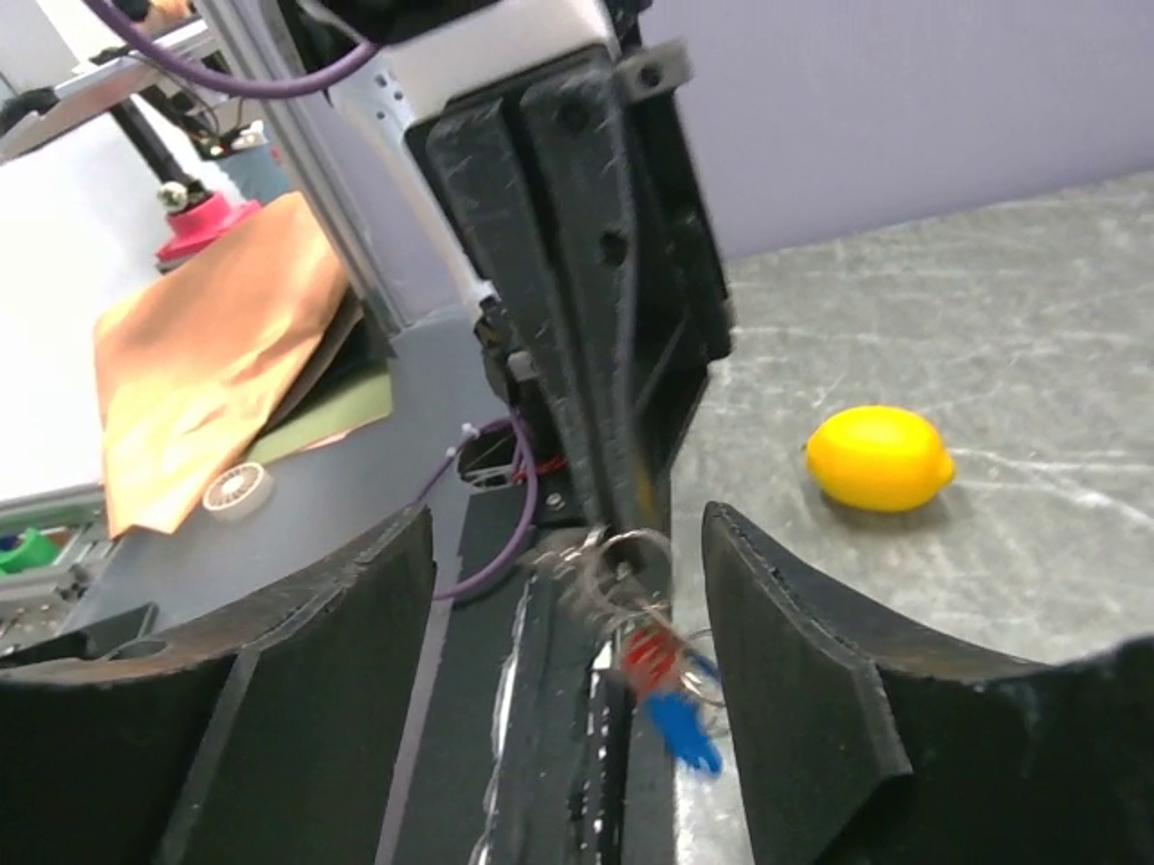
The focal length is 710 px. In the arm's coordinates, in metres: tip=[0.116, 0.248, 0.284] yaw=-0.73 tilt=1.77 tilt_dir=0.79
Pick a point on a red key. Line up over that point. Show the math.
Red key: pixel (648, 655)
Where the gripper would land: (632, 675)
Offset right in the image ≈ 0.004 m
Offset up in the image ≈ 0.004 m
Image right, in the arm's axes = (cos(yaw), sin(yaw)) = (cos(-0.73), sin(-0.73)) = (0.745, -0.667)
Image up, in the arm's axes = (-sin(yaw), cos(yaw)) = (0.667, 0.745)
Move = offset right × image right + offset up × image up = 0.004 × (0.745, -0.667) + 0.004 × (0.667, 0.745) = (0.006, 0.000) m
Goal = tip + move = (0.116, 0.248) + (0.006, 0.000) = (0.122, 0.248) m
Distance to move = √(0.006² + 0.000²) = 0.006 m
Lined up already (within 0.02 m)? 0.006 < 0.02, so yes
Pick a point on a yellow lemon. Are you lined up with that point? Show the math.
Yellow lemon: pixel (882, 456)
Where the gripper would land: (632, 675)
Offset right in the image ≈ 0.127 m
Offset up in the image ≈ 0.226 m
Image right, in the arm's axes = (cos(yaw), sin(yaw)) = (cos(-0.73), sin(-0.73)) = (0.745, -0.667)
Image up, in the arm's axes = (-sin(yaw), cos(yaw)) = (0.667, 0.745)
Move = offset right × image right + offset up × image up = 0.127 × (0.745, -0.667) + 0.226 × (0.667, 0.745) = (0.245, 0.084) m
Goal = tip + move = (0.116, 0.248) + (0.245, 0.084) = (0.361, 0.332) m
Distance to move = √(0.245² + 0.084²) = 0.259 m
Lined up (within 0.02 m)? 0.259 ≥ 0.02, so no
